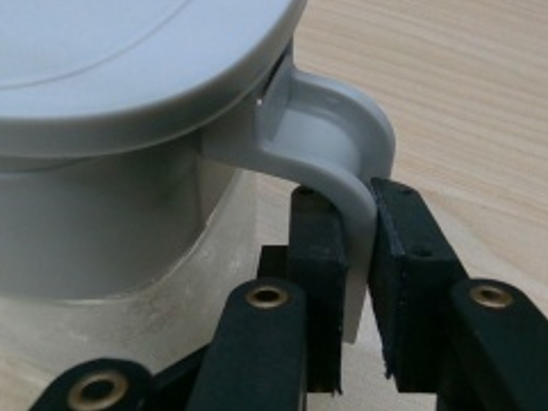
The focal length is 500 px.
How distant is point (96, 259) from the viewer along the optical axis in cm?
9.6

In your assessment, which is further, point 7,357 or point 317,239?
point 7,357

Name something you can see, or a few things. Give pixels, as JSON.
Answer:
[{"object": "white handle", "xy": [339, 148]}]

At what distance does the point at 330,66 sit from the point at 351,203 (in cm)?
16.7

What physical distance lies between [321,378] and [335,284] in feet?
0.05

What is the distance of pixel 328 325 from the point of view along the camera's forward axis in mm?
78

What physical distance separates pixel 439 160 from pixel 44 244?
16.4 cm

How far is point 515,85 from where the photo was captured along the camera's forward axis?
0.777ft

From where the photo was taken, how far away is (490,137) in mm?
215

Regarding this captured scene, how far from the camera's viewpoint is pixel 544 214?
190 mm

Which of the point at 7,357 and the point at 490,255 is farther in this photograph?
the point at 490,255

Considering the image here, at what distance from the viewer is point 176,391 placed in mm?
67

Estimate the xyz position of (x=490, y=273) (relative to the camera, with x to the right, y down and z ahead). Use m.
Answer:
(0.078, 0.025, 0.174)

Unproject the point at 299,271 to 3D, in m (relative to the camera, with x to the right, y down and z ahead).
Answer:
(0.004, 0.010, 0.077)

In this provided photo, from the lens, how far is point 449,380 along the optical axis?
0.07m

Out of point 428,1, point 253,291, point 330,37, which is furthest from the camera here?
point 428,1

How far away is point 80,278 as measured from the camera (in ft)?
0.32

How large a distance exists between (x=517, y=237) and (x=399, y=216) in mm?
120
